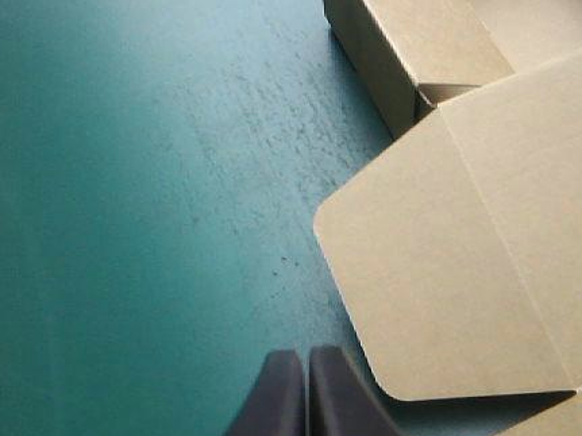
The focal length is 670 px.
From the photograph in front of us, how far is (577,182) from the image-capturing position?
366 millimetres

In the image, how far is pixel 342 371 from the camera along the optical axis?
0.105 metres

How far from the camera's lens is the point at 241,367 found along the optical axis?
17.43 inches

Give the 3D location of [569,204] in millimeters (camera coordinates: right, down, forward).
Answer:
(152, -7, 365)

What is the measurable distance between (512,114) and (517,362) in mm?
138

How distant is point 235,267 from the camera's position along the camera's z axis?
0.482 metres

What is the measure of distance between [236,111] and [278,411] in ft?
1.576

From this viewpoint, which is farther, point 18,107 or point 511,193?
point 18,107

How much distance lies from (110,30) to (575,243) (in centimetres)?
46.4

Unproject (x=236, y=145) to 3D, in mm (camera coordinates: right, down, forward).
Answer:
(-44, -59, 539)

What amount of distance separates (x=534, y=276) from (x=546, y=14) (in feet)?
0.935

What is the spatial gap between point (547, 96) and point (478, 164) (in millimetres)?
55

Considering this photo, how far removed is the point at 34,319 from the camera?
1.602ft

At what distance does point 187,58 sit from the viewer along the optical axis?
59.8cm

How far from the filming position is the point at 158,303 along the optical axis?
1.567ft

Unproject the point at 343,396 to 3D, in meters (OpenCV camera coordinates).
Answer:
(0.008, 0.026, 0.096)

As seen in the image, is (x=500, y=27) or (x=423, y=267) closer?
(x=423, y=267)

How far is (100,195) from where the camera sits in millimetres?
536

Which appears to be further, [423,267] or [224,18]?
[224,18]

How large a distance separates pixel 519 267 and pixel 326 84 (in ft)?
0.837

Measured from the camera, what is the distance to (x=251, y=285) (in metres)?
0.472
